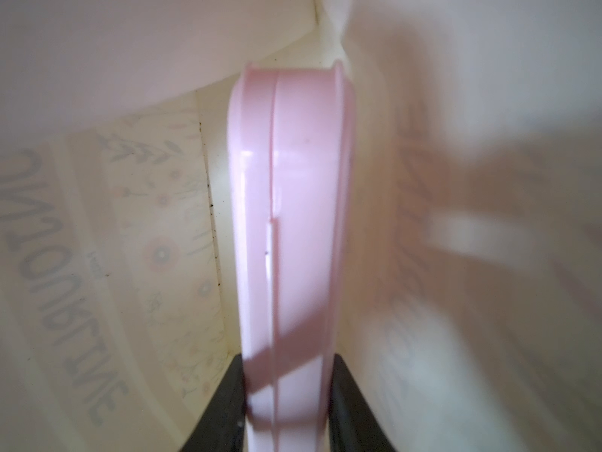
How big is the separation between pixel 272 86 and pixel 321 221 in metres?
0.034

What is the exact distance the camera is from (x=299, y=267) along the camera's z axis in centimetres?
7.2

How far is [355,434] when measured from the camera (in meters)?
0.063

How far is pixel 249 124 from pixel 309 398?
78 mm

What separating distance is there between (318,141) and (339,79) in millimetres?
16

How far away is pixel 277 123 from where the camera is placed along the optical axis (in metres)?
0.062

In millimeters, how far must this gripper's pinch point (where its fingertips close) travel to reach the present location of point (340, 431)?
28

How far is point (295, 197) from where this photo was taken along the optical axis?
67mm

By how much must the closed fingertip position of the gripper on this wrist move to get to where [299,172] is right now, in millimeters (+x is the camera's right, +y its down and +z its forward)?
(5, -62, -31)

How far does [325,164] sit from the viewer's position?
0.210 feet

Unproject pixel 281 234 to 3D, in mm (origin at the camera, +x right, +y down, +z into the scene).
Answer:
(-5, 2, 69)

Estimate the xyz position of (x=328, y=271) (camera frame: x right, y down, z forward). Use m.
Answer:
(0.008, 0.012, 0.073)

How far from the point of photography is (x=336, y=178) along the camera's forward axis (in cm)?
6.5

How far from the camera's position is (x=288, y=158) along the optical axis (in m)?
0.063

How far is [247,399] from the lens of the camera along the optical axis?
81 millimetres

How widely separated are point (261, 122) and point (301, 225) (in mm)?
26

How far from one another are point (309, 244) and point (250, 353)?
3.8 centimetres

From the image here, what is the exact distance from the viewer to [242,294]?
0.238 ft

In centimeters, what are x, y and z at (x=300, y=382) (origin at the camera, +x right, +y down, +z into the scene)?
(-0.1, 4.5, 8.0)

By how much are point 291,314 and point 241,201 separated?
1.36 inches
